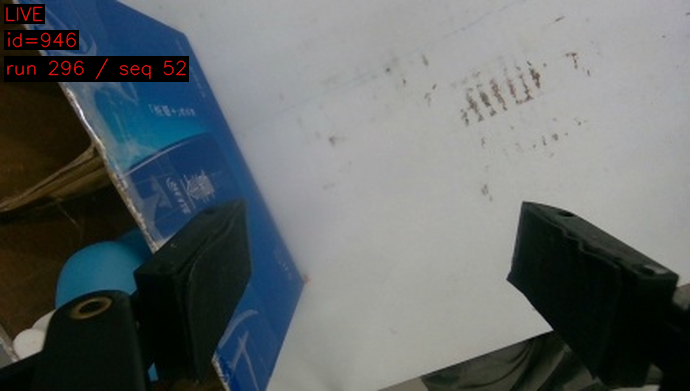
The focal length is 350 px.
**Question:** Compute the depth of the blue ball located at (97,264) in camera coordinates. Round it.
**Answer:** About 0.17 m

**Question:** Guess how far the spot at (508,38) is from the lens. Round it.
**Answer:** About 0.29 m

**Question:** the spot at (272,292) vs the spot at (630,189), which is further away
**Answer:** The spot at (630,189)

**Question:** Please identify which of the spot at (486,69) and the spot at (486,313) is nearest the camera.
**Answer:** The spot at (486,69)

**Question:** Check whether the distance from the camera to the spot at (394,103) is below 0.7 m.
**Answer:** Yes

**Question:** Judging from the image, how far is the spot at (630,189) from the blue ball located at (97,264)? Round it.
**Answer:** About 0.40 m

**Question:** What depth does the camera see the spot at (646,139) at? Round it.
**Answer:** About 0.30 m

